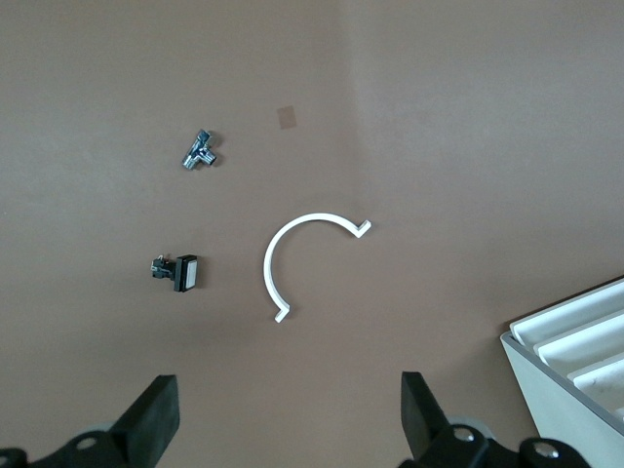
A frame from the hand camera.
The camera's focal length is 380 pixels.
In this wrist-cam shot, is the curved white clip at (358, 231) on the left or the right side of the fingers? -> right
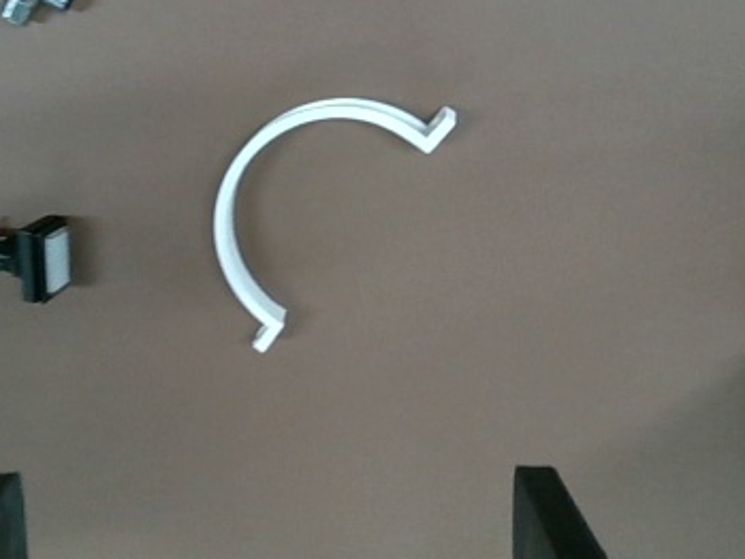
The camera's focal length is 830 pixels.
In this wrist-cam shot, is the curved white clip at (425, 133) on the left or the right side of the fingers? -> right
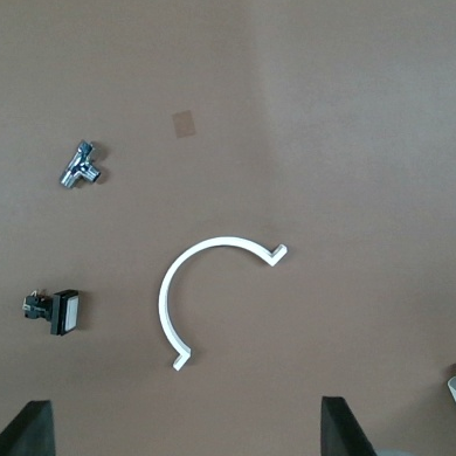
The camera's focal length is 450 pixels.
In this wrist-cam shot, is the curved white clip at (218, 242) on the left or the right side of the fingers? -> right
